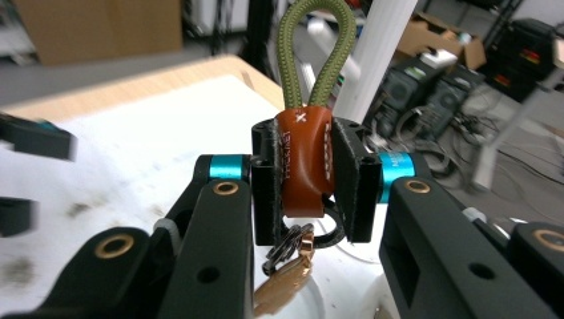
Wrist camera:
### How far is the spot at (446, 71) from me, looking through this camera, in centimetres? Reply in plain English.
In camera coordinates, the spot at (446, 71) has a depth of 152.1 centimetres.

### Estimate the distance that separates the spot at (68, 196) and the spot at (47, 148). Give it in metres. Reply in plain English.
From the spot at (68, 196) to the spot at (47, 148) it is 0.087 metres.

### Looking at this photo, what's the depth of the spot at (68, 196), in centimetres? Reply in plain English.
The camera is separated from the spot at (68, 196) by 28.6 centimetres.

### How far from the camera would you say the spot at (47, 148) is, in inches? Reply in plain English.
The z-distance from the camera to the spot at (47, 148) is 8.7 inches.

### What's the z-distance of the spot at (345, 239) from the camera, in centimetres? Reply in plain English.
The z-distance from the camera to the spot at (345, 239) is 28.8 centimetres.

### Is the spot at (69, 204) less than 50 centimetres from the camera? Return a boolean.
true

